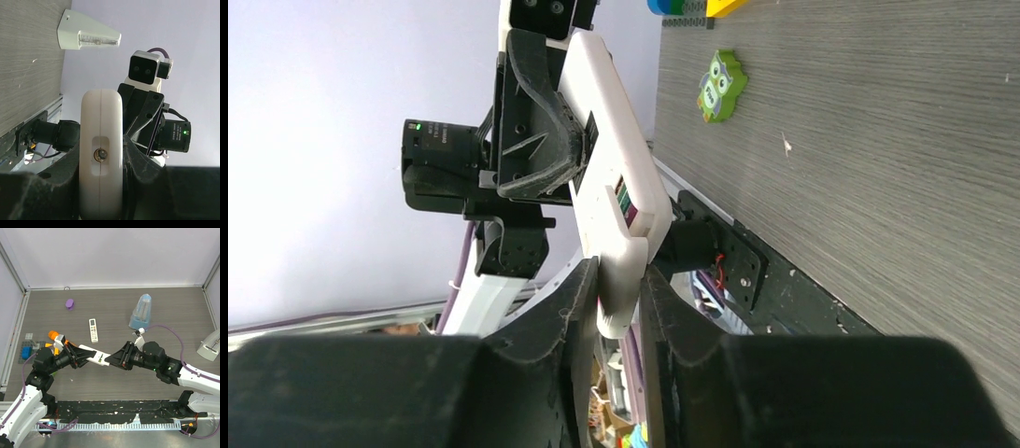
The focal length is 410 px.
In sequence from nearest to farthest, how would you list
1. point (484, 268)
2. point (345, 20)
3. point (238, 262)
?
point (484, 268), point (345, 20), point (238, 262)

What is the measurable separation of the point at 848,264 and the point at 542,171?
24.9cm

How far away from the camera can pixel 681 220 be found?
53.6 cm

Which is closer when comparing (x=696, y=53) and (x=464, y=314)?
(x=464, y=314)

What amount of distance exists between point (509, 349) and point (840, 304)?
31.7 centimetres

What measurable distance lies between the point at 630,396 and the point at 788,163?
0.554 m

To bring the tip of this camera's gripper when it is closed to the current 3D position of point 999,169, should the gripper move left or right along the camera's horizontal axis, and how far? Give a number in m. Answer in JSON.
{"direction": "right", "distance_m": 0.199}

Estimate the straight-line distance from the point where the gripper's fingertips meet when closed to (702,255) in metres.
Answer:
0.329

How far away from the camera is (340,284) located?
27.41 inches

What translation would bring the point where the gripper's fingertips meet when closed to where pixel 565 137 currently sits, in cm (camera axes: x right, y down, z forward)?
(-2.3, -5.5, 2.4)

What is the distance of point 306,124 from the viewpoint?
0.579 m

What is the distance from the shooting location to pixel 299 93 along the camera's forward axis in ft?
1.839

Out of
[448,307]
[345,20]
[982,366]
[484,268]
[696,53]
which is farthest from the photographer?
[345,20]

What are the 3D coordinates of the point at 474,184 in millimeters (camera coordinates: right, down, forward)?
(-117, -31, 309)

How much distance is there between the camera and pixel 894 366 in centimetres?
3.3

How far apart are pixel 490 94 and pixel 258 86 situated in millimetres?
299

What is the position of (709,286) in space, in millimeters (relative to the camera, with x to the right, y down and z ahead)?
(105, 78, 516)

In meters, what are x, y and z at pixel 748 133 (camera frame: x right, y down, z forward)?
(0.126, -0.095, 0.416)

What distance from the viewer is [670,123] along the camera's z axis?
0.598 metres

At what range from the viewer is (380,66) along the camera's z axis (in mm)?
573

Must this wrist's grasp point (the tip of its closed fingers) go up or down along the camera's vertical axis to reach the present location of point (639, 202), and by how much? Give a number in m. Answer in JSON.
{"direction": "up", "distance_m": 0.024}

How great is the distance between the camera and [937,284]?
0.246 m

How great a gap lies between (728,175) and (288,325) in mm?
766

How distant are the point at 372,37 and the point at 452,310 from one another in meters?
0.406

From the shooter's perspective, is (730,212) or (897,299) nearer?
(897,299)

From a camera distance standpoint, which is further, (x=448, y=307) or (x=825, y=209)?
(x=448, y=307)

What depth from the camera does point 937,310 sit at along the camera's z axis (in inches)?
9.76
